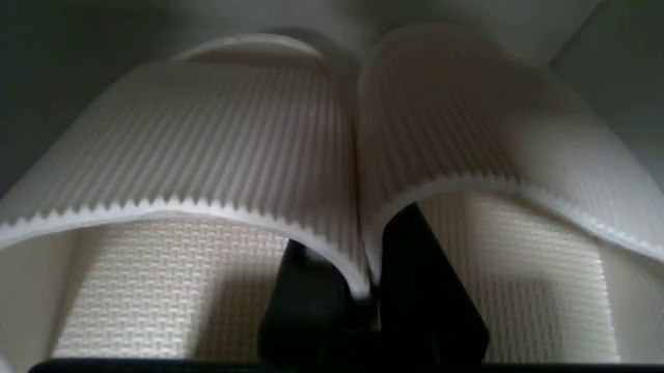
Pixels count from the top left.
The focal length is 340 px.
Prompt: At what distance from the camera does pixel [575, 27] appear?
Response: 8.0 in.

